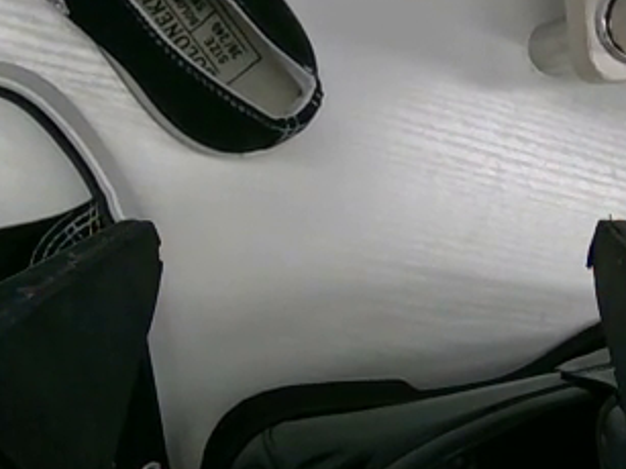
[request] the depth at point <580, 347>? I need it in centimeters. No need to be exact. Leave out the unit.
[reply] 35
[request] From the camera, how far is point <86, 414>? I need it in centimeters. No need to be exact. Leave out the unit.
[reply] 12
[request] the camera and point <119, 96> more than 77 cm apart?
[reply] no
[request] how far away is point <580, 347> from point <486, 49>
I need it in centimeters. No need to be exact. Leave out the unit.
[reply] 14
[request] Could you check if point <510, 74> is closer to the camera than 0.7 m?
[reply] yes
